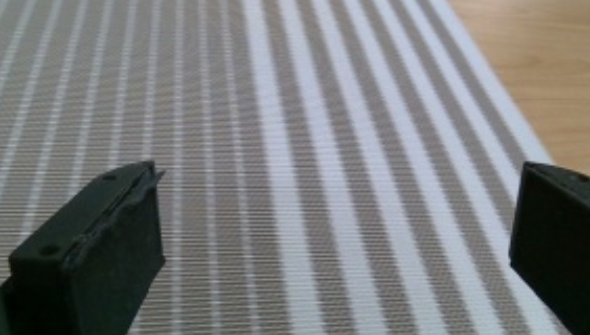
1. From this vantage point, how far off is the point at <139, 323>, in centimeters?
14.4 centimeters
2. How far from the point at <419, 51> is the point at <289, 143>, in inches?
4.8 inches
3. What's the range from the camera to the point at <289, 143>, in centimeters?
20.6 centimeters
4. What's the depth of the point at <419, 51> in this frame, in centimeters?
27.6 centimeters
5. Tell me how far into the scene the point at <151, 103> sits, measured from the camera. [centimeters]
20.5 centimeters
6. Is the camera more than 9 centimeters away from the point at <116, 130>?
Yes
